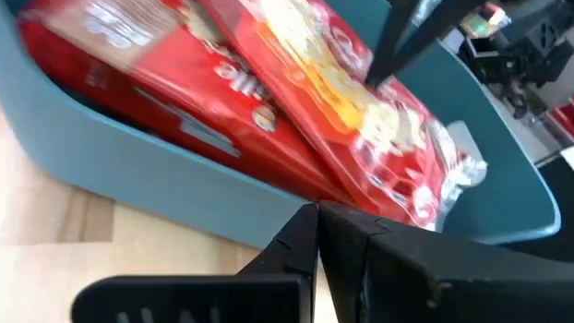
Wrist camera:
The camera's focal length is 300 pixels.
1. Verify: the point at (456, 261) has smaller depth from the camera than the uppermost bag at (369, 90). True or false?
true
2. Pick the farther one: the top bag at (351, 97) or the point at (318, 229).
the top bag at (351, 97)
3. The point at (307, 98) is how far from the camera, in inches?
roughly 5.3 in
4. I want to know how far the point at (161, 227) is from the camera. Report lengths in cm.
roughly 15.3 cm
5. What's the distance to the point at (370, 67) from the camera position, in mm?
roughly 167 mm
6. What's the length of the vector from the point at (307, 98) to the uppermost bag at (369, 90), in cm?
roughly 4.6 cm
